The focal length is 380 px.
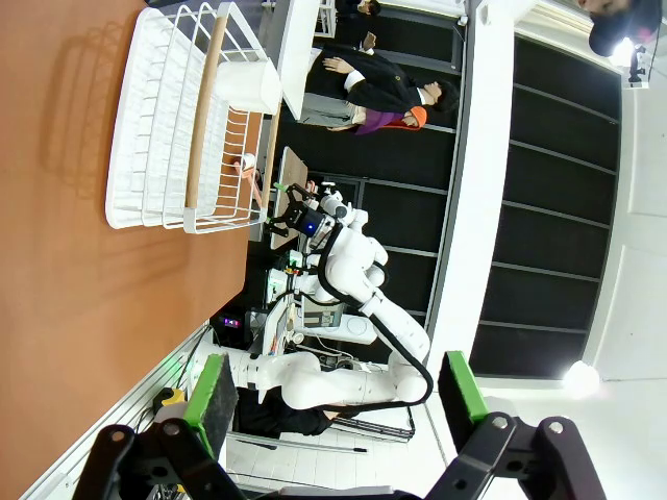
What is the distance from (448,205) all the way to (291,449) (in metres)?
2.832

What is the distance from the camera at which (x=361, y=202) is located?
394.6 centimetres

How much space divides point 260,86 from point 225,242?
491 millimetres

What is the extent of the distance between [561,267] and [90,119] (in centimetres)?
448.4

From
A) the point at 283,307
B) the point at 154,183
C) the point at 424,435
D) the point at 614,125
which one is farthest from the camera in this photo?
the point at 614,125

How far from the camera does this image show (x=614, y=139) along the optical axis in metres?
3.461

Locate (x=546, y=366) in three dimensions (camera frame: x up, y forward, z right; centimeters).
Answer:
(-135.4, 398.7, 261.3)

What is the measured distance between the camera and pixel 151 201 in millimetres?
552

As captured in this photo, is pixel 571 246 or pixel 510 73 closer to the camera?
pixel 510 73

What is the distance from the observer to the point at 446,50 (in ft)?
11.957

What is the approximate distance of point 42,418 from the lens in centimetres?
30.7

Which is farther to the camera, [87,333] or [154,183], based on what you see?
[154,183]

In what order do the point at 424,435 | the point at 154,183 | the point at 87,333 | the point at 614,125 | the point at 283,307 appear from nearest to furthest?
the point at 87,333 → the point at 154,183 → the point at 283,307 → the point at 424,435 → the point at 614,125

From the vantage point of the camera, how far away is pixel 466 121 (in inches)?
139.97

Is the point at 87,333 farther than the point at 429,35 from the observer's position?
No

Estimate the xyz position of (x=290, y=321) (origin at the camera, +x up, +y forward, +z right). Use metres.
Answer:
(-0.486, 2.751, -0.317)

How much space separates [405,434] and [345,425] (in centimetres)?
55.3

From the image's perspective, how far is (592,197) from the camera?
3616mm

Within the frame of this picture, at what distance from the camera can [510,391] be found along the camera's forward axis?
12.337 ft

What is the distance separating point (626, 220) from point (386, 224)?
2820 mm

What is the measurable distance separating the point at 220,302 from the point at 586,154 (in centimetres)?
428.7

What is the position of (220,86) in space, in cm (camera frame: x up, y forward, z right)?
(30.9, 62.5, -20.7)

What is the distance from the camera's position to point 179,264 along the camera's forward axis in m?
0.707
